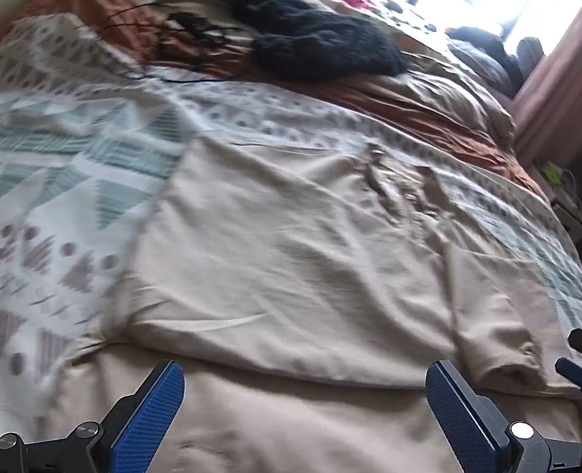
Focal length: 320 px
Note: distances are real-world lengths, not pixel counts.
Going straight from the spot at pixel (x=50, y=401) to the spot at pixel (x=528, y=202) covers 1023 mm.
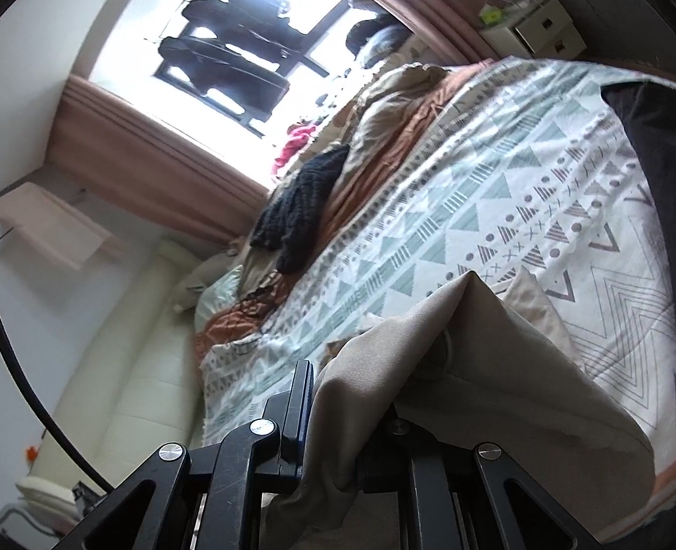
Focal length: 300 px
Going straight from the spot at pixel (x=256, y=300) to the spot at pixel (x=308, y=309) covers 415 mm.
